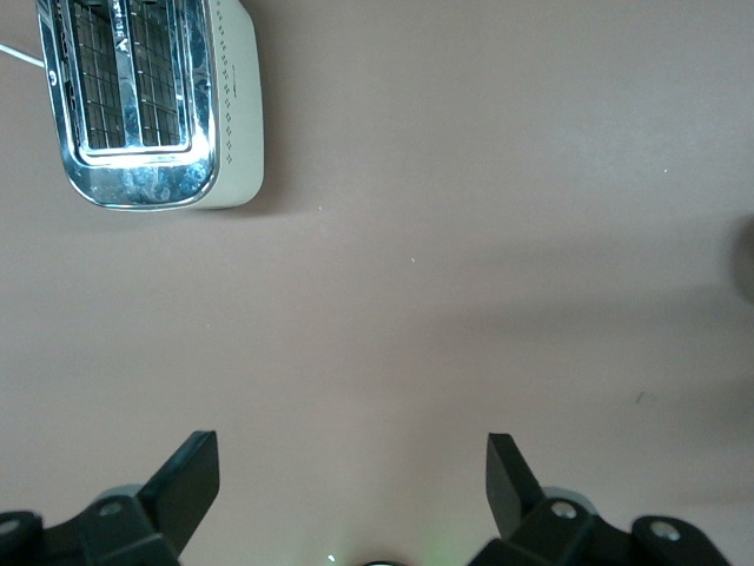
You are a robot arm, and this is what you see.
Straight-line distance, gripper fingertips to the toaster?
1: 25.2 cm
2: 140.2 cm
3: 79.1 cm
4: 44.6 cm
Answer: 4: 44.6 cm
